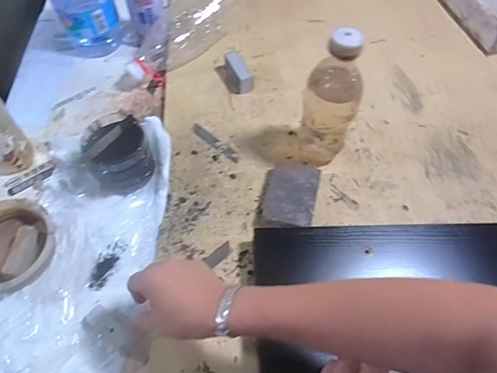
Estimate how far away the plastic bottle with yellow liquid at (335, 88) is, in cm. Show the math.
Opposite edges: (350, 26), (313, 165)
True span ≈ 19.6 cm
Span in the image = √((350 - 313)² + (165 - 26)²) = 144 px
Focal length ≈ 400 px
Distance = focal length × true span / span in the image = 400 × 19.6 / 144 = 54.4 cm
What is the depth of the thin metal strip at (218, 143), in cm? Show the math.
Opposite edges: (192, 126), (238, 159)
True span ≈ 9.1 cm
Span in the image = √((238 - 192)² + (159 - 126)²) = 57 px
Distance = focal length × true span / span in the image = 400 × 9.1 / 57 = 63.9 cm
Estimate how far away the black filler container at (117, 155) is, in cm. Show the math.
Opposite edges: (101, 117), (133, 191)
True span ≈ 11.9 cm
Span in the image = √((133 - 101)² + (191 - 117)²) = 81 px
Distance = focal length × true span / span in the image = 400 × 11.9 / 81 = 58.8 cm
